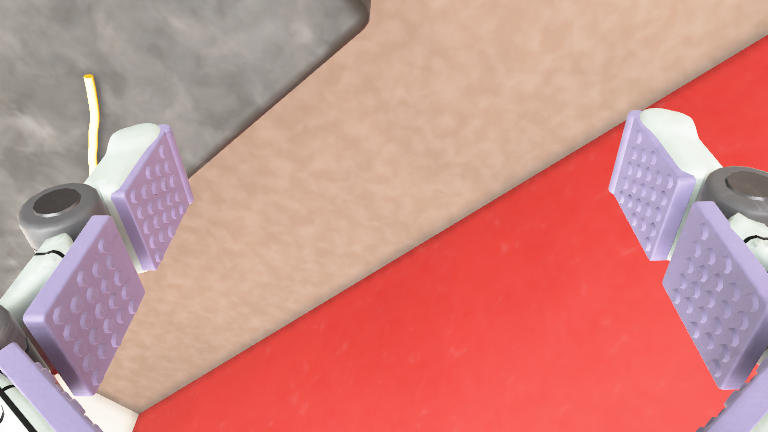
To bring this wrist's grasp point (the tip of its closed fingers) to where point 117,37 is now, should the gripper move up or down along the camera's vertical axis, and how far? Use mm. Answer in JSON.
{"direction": "up", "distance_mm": 139}

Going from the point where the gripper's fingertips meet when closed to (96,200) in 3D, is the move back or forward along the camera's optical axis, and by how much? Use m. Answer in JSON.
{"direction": "back", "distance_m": 0.029}

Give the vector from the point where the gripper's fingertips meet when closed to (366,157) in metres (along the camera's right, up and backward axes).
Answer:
(-0.047, 0.132, -1.282)

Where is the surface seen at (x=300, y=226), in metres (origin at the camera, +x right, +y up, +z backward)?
(-0.233, -0.029, -1.570)

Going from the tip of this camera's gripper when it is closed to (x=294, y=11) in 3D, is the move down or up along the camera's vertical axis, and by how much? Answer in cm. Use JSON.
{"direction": "up", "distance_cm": 15.6}

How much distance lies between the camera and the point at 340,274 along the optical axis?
168.9cm

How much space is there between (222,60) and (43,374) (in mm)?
459

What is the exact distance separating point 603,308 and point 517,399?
236mm

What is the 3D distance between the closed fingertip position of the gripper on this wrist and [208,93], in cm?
42.6

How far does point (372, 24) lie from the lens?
1205mm

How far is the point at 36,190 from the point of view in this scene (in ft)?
1.949

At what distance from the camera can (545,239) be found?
1.277 m

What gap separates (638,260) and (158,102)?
0.906 m

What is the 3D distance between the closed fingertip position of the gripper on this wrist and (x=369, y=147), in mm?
1273

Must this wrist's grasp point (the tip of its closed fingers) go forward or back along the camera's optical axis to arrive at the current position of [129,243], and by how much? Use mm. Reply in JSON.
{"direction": "back", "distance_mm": 19}

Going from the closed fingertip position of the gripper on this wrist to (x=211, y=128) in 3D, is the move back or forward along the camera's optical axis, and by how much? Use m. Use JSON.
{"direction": "forward", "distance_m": 0.404}

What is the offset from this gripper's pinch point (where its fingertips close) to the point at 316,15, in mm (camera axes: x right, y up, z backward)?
(-60, 153, -333)

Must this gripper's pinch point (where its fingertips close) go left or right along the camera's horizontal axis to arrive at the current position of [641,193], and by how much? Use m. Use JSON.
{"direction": "right", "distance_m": 0.053}

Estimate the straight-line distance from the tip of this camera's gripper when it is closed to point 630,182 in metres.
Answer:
0.055

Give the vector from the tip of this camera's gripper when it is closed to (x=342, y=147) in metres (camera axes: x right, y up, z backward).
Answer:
(-0.107, 0.155, -1.264)
